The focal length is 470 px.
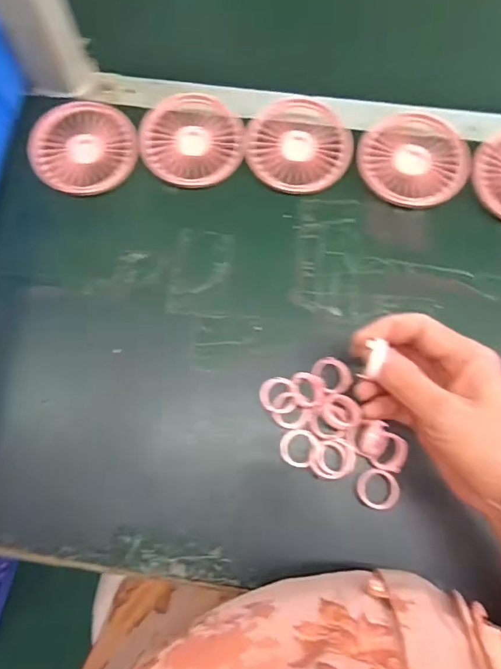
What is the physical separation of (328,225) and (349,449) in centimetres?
18.8

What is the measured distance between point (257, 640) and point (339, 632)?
40 mm

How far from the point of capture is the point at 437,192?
1.314 ft

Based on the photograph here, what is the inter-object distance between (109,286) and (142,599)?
27.9cm

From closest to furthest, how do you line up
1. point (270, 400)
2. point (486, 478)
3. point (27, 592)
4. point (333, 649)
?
point (333, 649)
point (486, 478)
point (270, 400)
point (27, 592)

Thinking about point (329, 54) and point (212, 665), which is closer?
point (212, 665)

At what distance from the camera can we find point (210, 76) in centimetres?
88.9

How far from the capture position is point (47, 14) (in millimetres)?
377

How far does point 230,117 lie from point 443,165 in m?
0.192

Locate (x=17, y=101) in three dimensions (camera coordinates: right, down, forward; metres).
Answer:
(-0.210, -0.210, 0.414)

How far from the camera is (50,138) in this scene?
0.414 m

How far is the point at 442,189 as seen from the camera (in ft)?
1.313

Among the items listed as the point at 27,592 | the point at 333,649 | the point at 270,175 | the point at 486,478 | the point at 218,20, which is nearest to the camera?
the point at 333,649

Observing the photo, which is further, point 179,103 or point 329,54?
point 329,54

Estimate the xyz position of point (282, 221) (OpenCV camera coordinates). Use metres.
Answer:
(0.028, -0.099, 0.407)

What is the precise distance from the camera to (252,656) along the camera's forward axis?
22.2 centimetres

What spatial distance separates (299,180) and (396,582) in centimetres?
31.5

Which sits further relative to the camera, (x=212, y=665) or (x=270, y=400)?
(x=270, y=400)

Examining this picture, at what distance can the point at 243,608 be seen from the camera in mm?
258

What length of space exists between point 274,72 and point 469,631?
94.6 centimetres

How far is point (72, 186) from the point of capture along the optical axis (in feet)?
1.347

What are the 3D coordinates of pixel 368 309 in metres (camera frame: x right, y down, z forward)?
(0.098, -0.021, 0.387)

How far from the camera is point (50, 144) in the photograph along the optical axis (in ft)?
1.352
